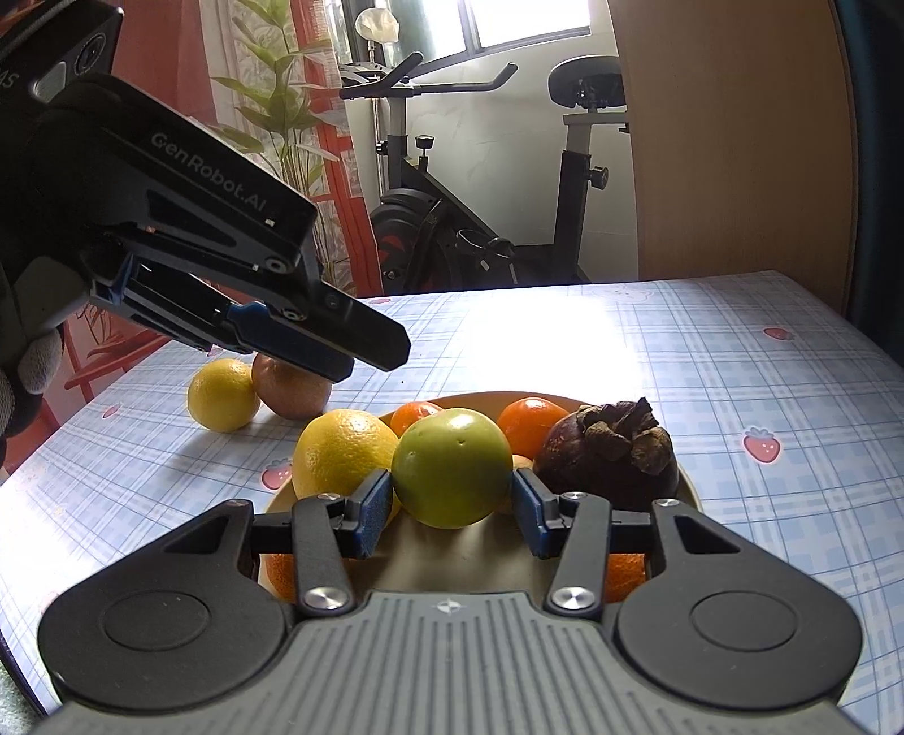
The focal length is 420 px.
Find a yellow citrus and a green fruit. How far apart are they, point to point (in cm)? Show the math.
Yellow citrus: at (345, 452), depth ~ 17.7 cm
Green fruit: at (452, 469), depth ~ 12.4 cm
Gap in the image plane ~ 4.5 cm
Depth gap = 17.7 - 12.4 = 5.3 cm
Distance = sqrt(gap in the image plane**2 + depth gap**2) = sqrt(4.5**2 + 5.3**2) = 7.0 cm
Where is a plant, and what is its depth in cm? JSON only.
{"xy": [276, 102], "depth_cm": 87.5}
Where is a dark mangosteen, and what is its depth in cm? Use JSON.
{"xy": [604, 458], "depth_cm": 13.8}
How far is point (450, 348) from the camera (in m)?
0.36
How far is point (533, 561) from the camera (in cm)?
16.2
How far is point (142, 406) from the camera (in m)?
0.38
